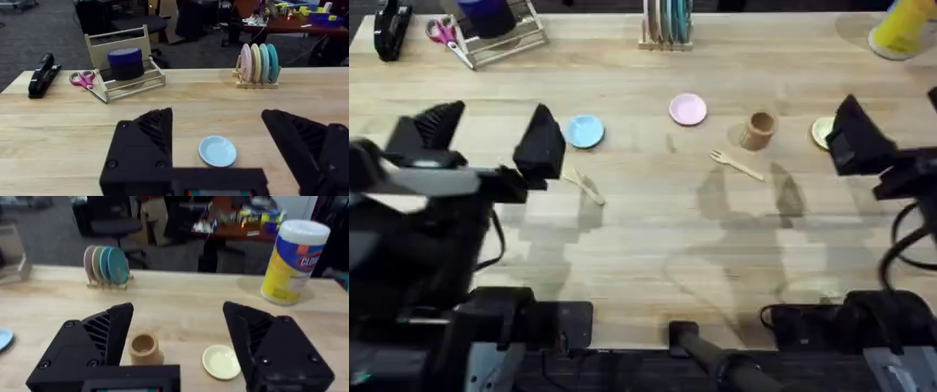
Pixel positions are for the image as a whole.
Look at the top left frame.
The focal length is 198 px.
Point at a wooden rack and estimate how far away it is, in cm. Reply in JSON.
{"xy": [119, 95], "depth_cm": 57.6}
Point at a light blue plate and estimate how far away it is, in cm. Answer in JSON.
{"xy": [217, 151], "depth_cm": 42.9}
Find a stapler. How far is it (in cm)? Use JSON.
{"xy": [44, 75], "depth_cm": 62.1}
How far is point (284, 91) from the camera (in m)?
0.604
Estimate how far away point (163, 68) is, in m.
2.341
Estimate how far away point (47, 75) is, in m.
0.635
